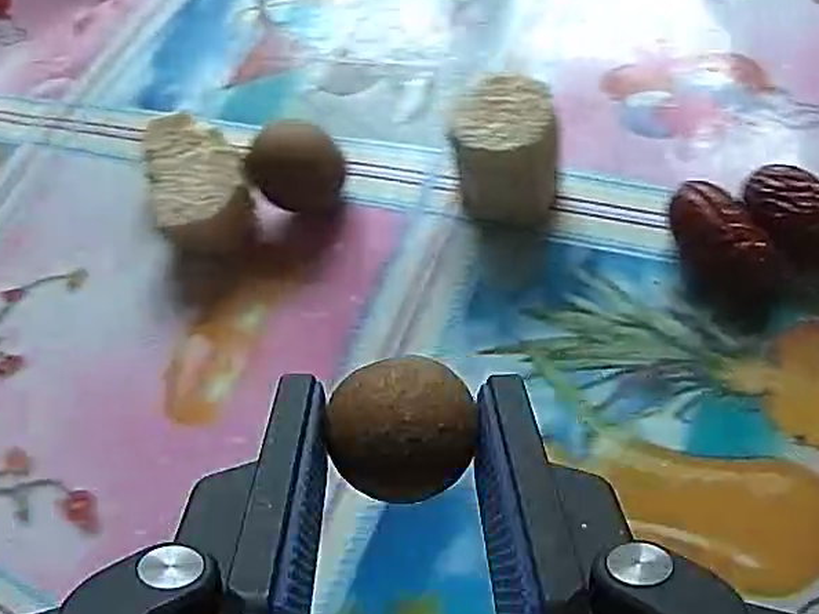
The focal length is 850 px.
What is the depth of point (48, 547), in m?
0.175
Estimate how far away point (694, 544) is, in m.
0.148
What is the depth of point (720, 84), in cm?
22.4
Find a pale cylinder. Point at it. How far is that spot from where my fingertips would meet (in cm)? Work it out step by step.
Where the fingertips would meet: pixel (392, 424), depth ≈ 12.9 cm
Pale cylinder: pixel (503, 152), depth ≈ 19.2 cm
Ahead = object depth - fingertip depth = 19.2 - 12.9 = 6.3 cm
Right of the fingertips ≈ 2.6 cm
Down from the fingertips ≈ -4.5 cm
Straight-line distance = √(ahead² + right² + down²) = √(6.3² + 2.6² + (-4.5)²) = 8.2 cm
